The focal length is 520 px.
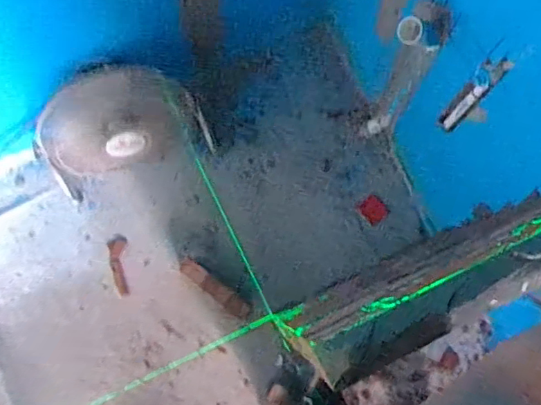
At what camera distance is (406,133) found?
1317mm

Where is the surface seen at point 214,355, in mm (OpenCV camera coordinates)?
(-152, 413, 1403)

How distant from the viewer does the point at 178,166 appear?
4.595 ft

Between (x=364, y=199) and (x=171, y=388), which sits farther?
(x=364, y=199)

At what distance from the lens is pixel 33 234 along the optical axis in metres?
1.387

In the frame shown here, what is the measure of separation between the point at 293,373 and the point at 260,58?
2.787 feet

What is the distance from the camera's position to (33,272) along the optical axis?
1.376m

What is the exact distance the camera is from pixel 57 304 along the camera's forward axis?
4.607ft

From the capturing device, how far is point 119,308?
1.428m

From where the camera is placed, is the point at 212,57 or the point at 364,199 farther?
the point at 364,199

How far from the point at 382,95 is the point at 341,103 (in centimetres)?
11.9

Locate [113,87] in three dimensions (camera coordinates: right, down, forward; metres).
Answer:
(-0.370, -0.271, 1.222)

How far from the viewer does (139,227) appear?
4.624ft

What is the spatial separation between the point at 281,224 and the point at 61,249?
1.971 feet

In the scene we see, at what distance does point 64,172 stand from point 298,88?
66.7 cm

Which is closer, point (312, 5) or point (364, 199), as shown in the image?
point (312, 5)

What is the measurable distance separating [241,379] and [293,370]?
14.2cm

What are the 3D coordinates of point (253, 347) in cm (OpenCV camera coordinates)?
(-4.6, 39.1, 140.4)

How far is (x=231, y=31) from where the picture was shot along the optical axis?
133.1 cm

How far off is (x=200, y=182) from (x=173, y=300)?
32.7cm

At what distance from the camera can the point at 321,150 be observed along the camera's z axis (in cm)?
152.0
